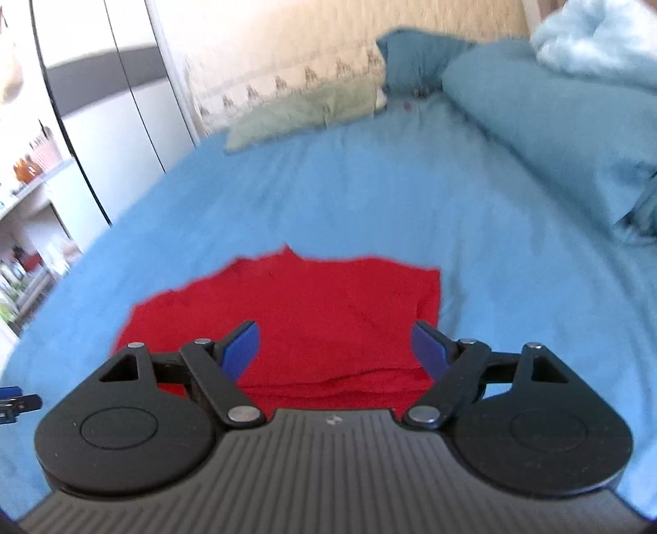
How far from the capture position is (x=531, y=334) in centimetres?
23.8

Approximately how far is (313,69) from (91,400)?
1493 mm

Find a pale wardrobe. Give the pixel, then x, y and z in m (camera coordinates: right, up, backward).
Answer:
[115,115], at (-1.018, 0.681, -1.039)

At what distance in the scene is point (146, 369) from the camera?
0.228ft

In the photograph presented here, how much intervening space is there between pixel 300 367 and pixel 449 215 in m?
0.310

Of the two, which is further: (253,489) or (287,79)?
(287,79)

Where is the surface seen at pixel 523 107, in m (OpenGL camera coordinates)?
(0.356, 0.288, -0.440)

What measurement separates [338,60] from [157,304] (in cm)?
128.8

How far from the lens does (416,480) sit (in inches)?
1.58

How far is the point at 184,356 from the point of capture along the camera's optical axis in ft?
0.266

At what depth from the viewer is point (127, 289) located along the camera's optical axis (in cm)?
50.1

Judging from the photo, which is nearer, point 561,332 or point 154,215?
point 561,332

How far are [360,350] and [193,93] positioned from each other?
166.6 centimetres

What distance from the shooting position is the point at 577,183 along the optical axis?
1.045 ft

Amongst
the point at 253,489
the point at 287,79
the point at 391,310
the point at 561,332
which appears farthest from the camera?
the point at 287,79

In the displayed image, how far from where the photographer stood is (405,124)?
92.3 centimetres

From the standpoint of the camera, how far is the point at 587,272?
0.261 meters

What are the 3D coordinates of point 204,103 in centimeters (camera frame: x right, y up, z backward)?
(-68.3, 83.7, -136.8)
